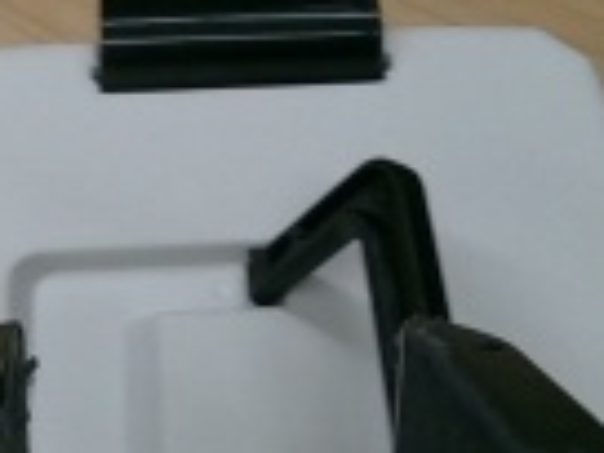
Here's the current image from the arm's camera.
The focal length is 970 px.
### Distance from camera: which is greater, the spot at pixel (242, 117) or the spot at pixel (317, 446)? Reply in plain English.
Of the spot at pixel (242, 117) and the spot at pixel (317, 446), the one sitting further away is the spot at pixel (242, 117).

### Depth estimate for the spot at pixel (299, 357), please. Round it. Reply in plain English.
Looking through the camera, the spot at pixel (299, 357) is about 20 cm away.

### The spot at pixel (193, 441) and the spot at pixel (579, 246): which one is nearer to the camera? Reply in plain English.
Of the two, the spot at pixel (193, 441) and the spot at pixel (579, 246), the one nearest the camera is the spot at pixel (193, 441).

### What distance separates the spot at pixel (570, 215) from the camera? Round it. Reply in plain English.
From the lens, the spot at pixel (570, 215) is about 23 cm away.

